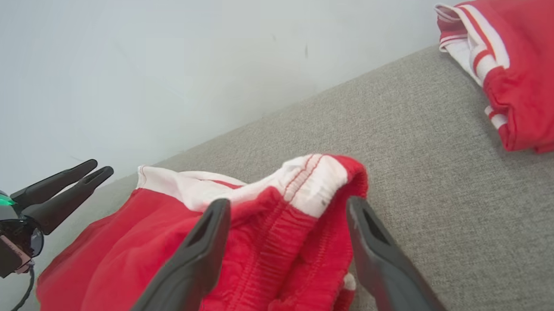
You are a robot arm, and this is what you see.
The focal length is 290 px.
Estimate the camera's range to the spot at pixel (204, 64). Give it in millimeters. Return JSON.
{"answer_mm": 484}

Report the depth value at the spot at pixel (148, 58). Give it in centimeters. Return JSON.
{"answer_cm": 49.1}

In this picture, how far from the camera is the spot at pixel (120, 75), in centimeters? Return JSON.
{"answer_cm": 51.6}

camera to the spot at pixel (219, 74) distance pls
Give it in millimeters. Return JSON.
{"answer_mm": 490}

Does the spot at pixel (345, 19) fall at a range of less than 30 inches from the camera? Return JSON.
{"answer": true}

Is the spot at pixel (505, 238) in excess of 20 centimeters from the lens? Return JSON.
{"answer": false}

